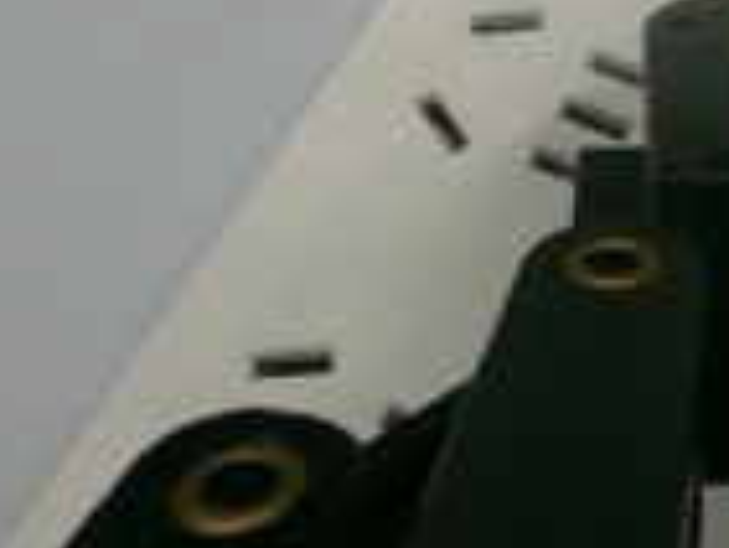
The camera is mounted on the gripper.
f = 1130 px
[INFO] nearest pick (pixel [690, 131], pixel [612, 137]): pixel [690, 131]
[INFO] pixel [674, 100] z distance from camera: 8.8 cm
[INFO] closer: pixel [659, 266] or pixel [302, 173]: pixel [659, 266]
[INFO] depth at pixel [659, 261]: 7.1 cm
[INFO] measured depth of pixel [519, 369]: 6.5 cm
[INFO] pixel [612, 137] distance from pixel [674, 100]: 3.2 cm
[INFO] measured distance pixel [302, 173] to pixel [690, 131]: 5.2 cm
